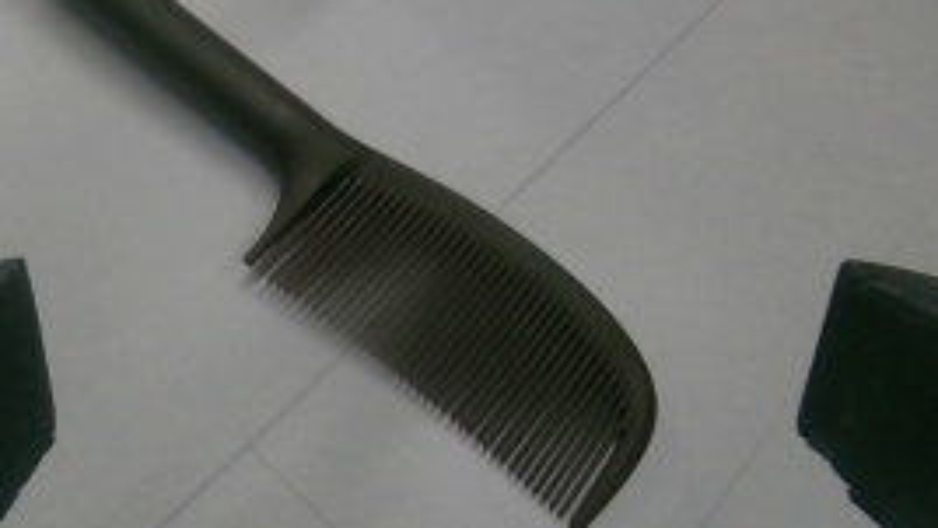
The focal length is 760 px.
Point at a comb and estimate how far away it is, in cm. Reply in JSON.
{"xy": [390, 260], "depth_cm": 19.4}
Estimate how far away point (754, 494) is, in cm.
18.8
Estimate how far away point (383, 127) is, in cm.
21.3
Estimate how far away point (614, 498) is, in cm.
18.2
